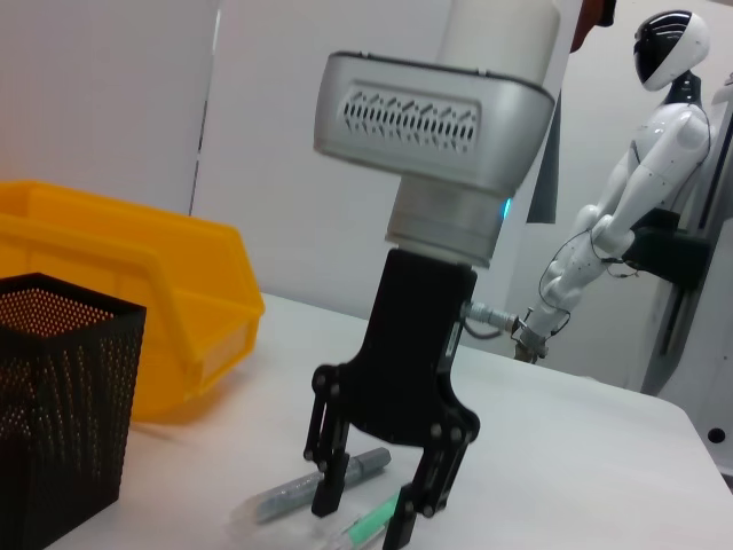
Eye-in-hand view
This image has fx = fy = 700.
What is the distance between the camera and the spot at pixel column 534, row 254 in metres? No need to be exact.
About 2.50 m.
distance from the glue stick located at column 289, row 497 to the trash can located at column 138, row 269 in metres? No need to be exact.
About 0.17 m.
Find the distance between the spot at pixel column 144, row 57 and the pen holder located at column 57, row 401. In metres, please. No need to be exact.
About 0.49 m.
